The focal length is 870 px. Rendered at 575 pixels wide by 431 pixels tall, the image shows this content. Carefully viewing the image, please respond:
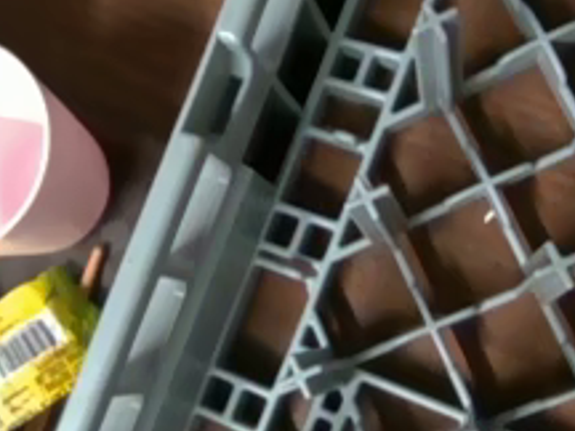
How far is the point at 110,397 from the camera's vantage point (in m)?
0.254

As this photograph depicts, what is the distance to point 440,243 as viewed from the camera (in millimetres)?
328

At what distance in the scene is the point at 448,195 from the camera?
1.081 ft

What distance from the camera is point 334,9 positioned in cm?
33.3

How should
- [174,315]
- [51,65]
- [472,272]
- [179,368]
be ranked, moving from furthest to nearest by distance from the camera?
[51,65] → [472,272] → [179,368] → [174,315]

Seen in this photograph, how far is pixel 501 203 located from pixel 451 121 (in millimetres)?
35

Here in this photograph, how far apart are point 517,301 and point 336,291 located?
6.4cm

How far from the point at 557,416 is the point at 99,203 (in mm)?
185

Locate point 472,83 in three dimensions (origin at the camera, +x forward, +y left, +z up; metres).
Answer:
(0.326, -0.065, 0.047)

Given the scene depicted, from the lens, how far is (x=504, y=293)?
31.3 cm

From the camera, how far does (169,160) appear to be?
0.251 m

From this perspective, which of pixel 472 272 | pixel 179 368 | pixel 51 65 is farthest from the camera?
pixel 51 65

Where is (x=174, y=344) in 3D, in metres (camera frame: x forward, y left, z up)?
(0.284, 0.038, -0.043)

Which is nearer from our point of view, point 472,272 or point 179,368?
point 179,368

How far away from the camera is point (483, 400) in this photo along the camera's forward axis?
1.039 ft

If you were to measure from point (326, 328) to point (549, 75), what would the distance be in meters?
0.121

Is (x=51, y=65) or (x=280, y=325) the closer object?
(x=280, y=325)

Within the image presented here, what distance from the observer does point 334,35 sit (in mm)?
334

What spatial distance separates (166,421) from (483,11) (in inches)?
7.53

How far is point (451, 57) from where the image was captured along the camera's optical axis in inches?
10.84

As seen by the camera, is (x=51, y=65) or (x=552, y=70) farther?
(x=51, y=65)

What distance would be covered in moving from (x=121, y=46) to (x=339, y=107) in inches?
3.91

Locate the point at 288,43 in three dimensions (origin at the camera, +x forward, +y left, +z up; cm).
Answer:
(30.1, 0.0, 5.8)
